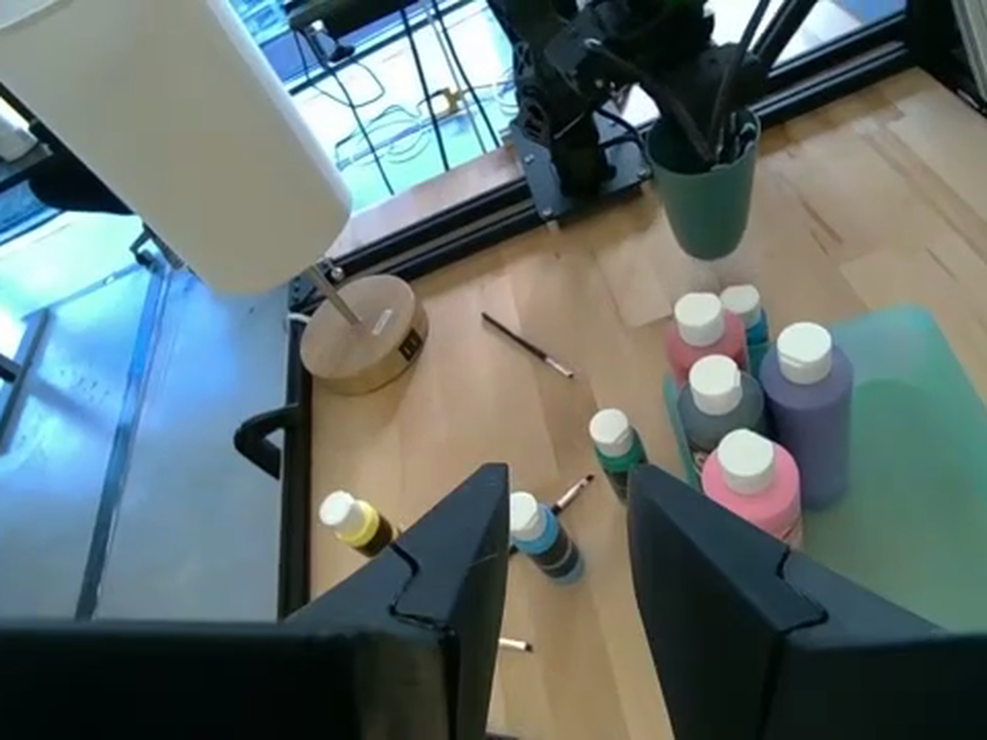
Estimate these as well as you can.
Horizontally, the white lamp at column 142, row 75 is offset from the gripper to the left.
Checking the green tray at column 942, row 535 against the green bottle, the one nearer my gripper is the green bottle.
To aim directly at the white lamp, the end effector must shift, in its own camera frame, up.
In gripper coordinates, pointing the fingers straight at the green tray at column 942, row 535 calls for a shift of 0.272 m to the right and 0.186 m down.
